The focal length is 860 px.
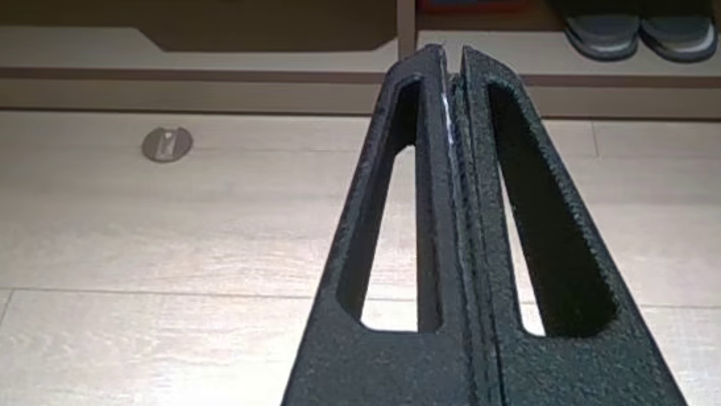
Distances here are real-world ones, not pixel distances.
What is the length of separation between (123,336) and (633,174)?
0.57m

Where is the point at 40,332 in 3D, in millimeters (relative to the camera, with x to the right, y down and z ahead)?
(-315, 125, 862)

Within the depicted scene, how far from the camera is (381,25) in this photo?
1010 millimetres

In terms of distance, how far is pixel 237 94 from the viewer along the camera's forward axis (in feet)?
3.30

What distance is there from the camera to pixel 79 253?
0.92 meters

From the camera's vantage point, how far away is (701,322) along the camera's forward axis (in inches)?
33.21

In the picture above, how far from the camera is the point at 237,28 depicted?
1.02 meters

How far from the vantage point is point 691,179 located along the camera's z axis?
3.109ft

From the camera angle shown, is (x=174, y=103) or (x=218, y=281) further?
(x=174, y=103)

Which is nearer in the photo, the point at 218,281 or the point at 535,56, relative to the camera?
the point at 218,281

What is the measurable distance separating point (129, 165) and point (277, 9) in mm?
258

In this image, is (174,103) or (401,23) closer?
(401,23)

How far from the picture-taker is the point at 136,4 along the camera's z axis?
41.47 inches

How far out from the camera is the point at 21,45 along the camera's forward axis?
1.02 m

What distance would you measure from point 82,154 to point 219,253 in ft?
0.74

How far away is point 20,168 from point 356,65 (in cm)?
40.6

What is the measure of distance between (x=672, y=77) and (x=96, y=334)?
0.67 m

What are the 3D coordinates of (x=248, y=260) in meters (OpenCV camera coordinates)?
(-0.116, 0.057, 0.904)

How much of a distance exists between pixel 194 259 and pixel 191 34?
282 mm

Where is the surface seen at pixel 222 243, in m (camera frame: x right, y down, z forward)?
(-0.146, 0.040, 0.919)

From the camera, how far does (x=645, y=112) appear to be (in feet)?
3.25
